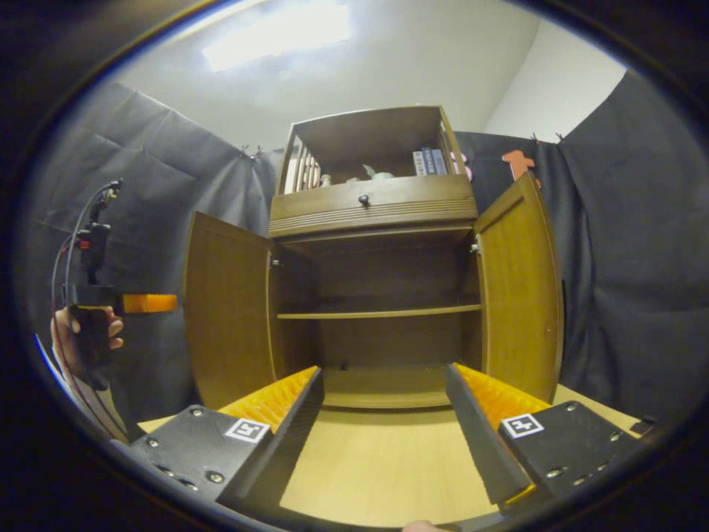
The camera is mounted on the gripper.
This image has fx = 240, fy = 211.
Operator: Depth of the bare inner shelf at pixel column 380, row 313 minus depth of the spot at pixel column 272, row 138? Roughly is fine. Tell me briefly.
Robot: Just about -1.62 metres.
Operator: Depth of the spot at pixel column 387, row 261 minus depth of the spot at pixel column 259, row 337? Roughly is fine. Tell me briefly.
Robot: Just about 0.37 metres.
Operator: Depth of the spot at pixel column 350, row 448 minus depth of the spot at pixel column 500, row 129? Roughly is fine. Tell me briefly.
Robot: Just about -1.21 metres.
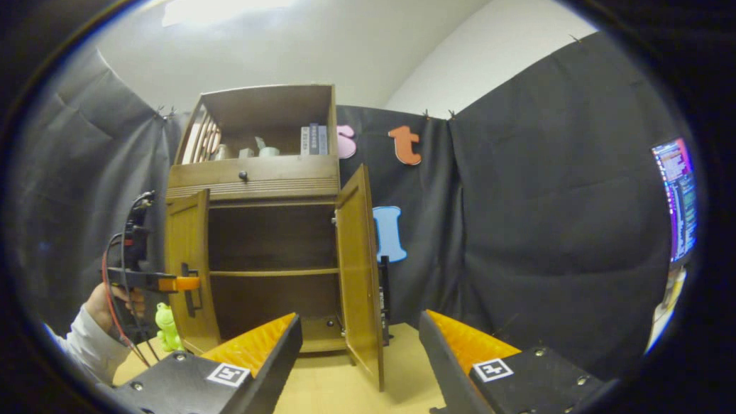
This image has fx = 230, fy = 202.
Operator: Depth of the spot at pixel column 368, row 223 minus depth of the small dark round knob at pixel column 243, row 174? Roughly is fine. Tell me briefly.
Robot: Just about -0.20 metres.
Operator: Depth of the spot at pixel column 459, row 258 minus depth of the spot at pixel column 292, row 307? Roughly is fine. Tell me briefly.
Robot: Just about 0.23 metres.
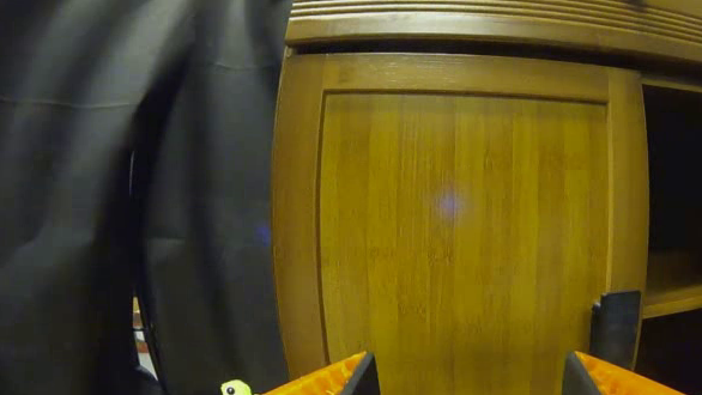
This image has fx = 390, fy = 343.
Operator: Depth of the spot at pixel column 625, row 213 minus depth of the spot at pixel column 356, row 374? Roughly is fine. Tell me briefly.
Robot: Just about 0.07 metres.
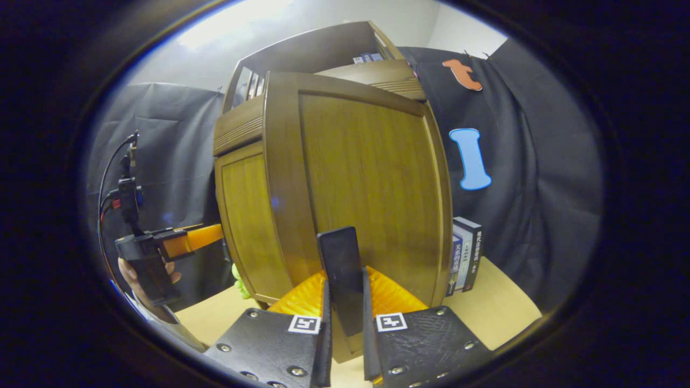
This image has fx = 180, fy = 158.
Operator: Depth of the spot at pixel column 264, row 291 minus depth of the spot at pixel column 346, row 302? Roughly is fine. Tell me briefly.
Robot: Just about 0.30 metres.
